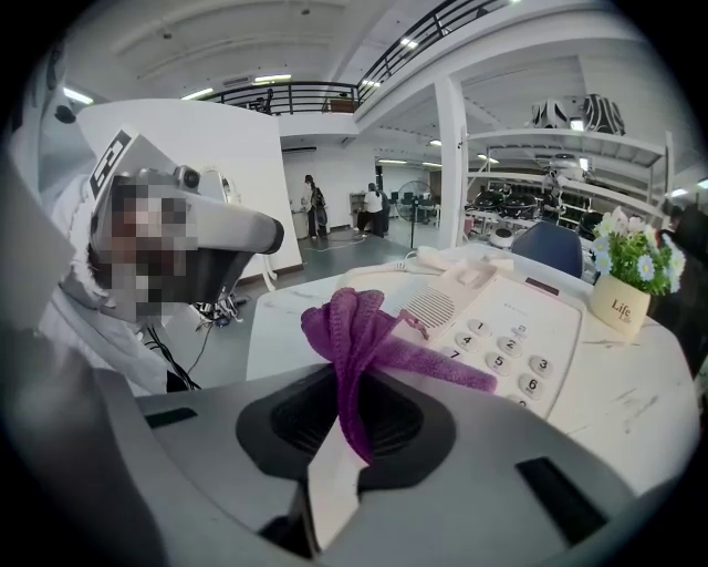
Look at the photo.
Prompt: what depth is the cloth near (356, 331) at
(A) 0.3 ft (B) 0.2 ft
Response: (A) 0.3 ft

Prompt: How far back from the lens is the surface at (238, 323)?
(A) 4.7 ft (B) 3.3 ft
Response: (A) 4.7 ft

Prompt: The surface at (444, 162) or the surface at (407, 243), farther from camera?
(A) the surface at (407, 243) (B) the surface at (444, 162)
Response: (A) the surface at (407, 243)

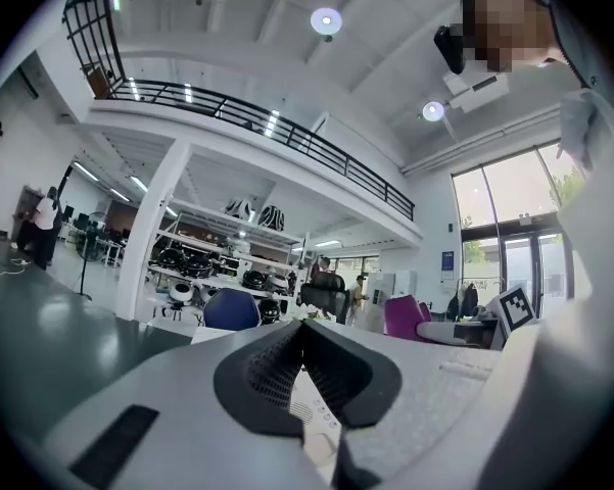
Prompt: what depth is the surface at (266, 221) at
(A) 9.6 ft (B) 6.6 ft (C) 20.3 ft (D) 14.0 ft
Response: (B) 6.6 ft

Prompt: How far back from the lens is the surface at (332, 102)?
(A) 4.4 ft (B) 2.0 ft (C) 9.6 ft (D) 0.9 ft
Response: (C) 9.6 ft

Prompt: The surface at (371, 237) or the surface at (267, 320), farther from camera?
(A) the surface at (371, 237) (B) the surface at (267, 320)
Response: (A) the surface at (371, 237)

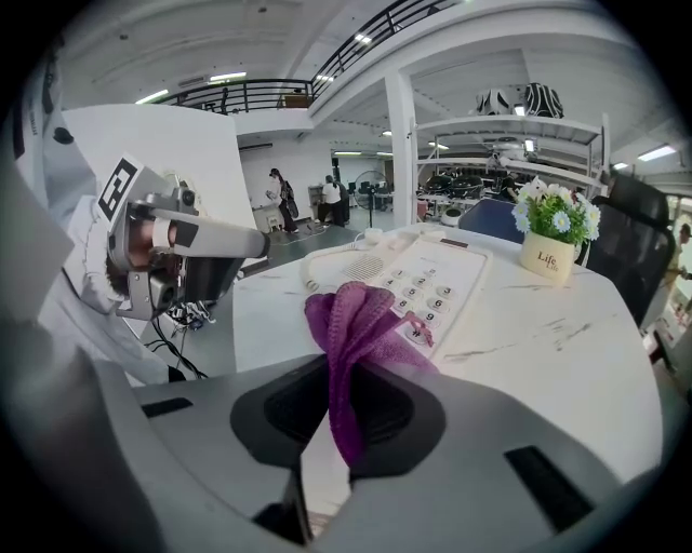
Prompt: what depth is the cloth near (354, 321) at
Report lengths in feet.
Response: 0.3 ft

Prompt: How far back from the lens is the surface at (288, 414)?
(A) 2.0 ft (B) 0.2 ft (C) 0.9 ft (D) 0.4 ft
Response: (B) 0.2 ft

Prompt: The surface at (308, 365) or the surface at (281, 258), farther from camera?
(A) the surface at (281, 258) (B) the surface at (308, 365)
Response: (A) the surface at (281, 258)

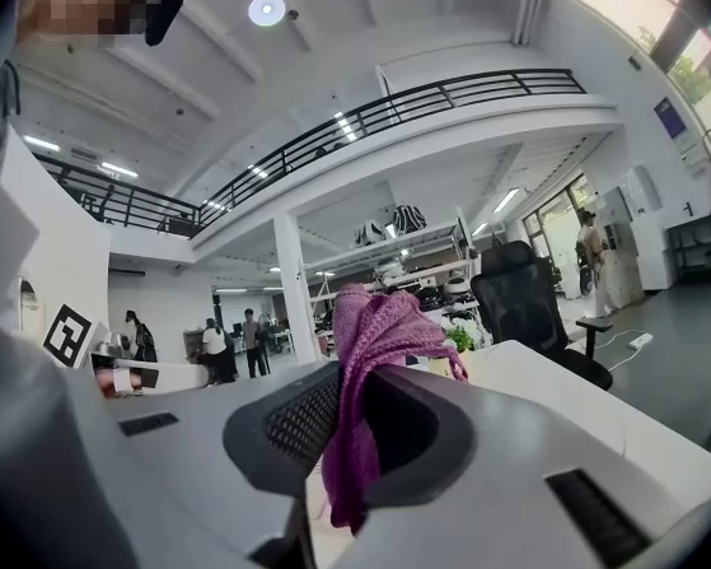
Prompt: what depth is the surface at (340, 106) at
(A) 9.7 ft (B) 16.4 ft
Response: (A) 9.7 ft

Prompt: How far back from the lens is the cloth near (370, 339)?
(A) 0.3 ft (B) 0.1 ft (C) 0.2 ft
Response: (A) 0.3 ft

Prompt: The surface at (274, 204) or the surface at (468, 287), farther from camera?
(A) the surface at (274, 204) (B) the surface at (468, 287)
Response: (A) the surface at (274, 204)

